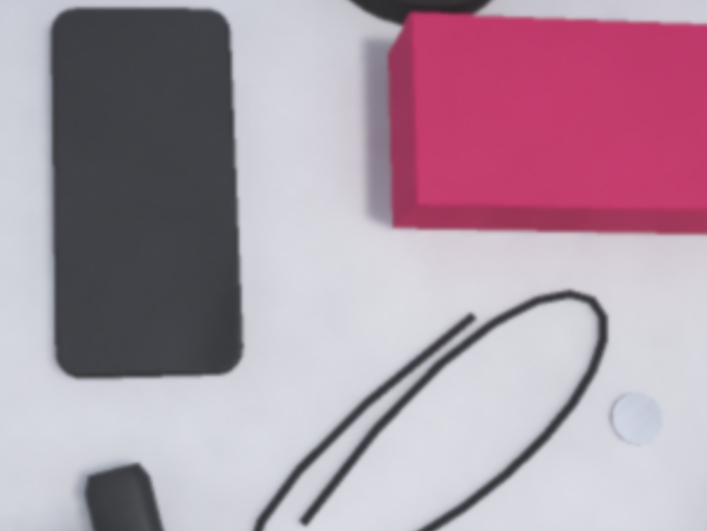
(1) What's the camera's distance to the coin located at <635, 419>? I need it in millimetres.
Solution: Maybe 356 mm.
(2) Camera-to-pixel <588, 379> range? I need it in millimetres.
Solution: I'd estimate 354 mm.
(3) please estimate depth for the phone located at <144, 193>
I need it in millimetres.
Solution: Maybe 328 mm.
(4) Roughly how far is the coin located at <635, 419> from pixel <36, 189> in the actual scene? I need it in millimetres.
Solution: About 253 mm.
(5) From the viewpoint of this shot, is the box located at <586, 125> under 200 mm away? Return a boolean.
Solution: false
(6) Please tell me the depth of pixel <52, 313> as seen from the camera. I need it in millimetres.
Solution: Around 318 mm.
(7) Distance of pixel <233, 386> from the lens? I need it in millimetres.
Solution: It's 326 mm away.
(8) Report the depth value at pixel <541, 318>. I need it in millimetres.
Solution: I'd say 360 mm.
